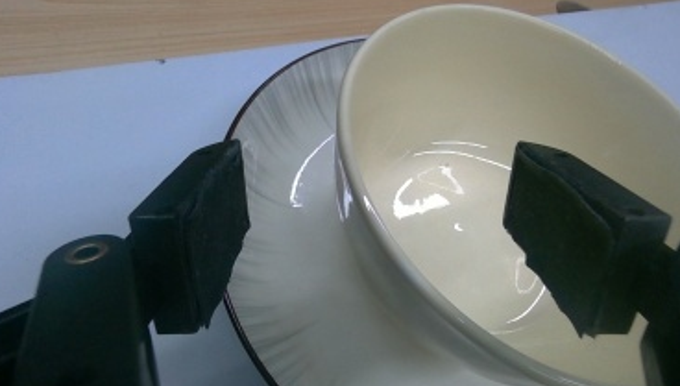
Where along the depth axis is the surface at x=516, y=200, counting from the camera?
approximately 101 millimeters
Depth to the surface at x=130, y=285, please.
approximately 63 millimeters
At what distance from the camera does the surface at x=276, y=98 appear?
approximately 159 millimeters
What's the spatial distance between the surface at x=276, y=98 and the surface at x=303, y=91?
approximately 15 millimeters
